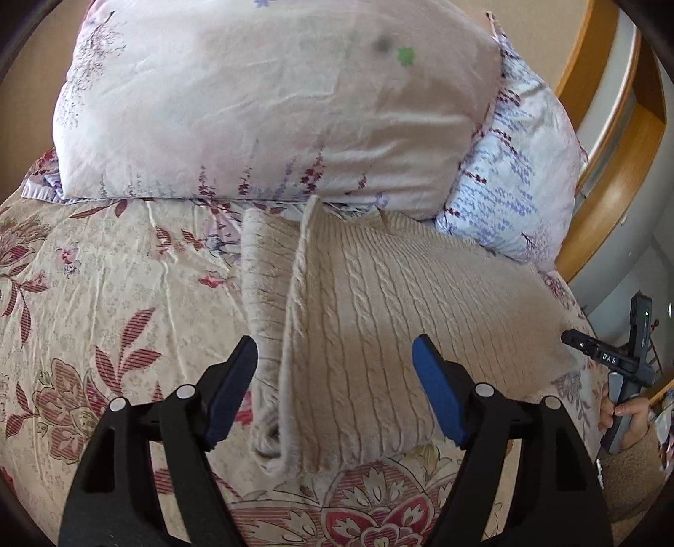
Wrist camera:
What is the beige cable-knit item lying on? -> A floral-patterned bed cover
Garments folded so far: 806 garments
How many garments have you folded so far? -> 806 garments
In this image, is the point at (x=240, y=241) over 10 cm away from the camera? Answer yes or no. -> Yes
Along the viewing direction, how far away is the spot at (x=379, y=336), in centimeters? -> 19.0
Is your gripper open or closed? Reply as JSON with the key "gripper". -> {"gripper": "open"}
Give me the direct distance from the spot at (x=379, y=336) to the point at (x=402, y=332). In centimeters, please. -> 2.3
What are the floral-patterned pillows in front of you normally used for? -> Resting the head on
